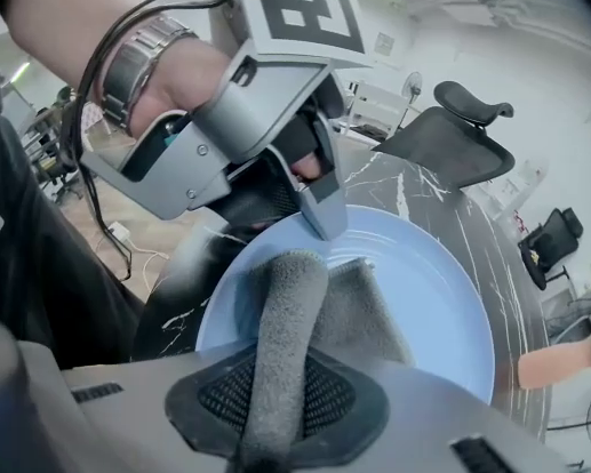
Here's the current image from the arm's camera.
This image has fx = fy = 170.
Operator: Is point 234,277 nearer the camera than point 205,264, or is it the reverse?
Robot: point 234,277
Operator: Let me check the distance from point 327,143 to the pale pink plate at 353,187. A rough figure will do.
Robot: I can't answer that: there isn't a pale pink plate in the photo.
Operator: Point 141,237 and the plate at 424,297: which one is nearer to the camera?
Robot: the plate at 424,297
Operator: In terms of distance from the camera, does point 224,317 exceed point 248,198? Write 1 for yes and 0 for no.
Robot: 0
